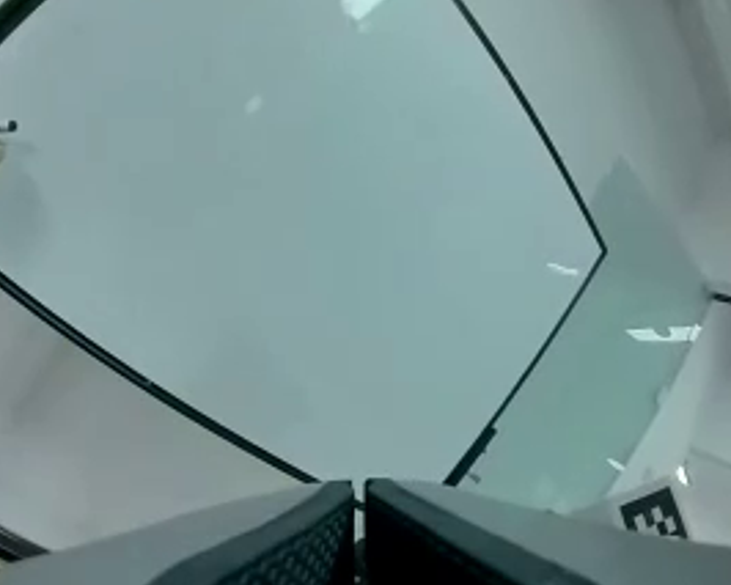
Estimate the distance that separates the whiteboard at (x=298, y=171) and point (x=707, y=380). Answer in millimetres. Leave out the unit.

3304

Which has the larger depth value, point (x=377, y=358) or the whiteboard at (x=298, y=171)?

point (x=377, y=358)

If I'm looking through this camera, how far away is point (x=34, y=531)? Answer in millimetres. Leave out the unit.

839

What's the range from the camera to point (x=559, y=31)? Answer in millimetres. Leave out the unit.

1266

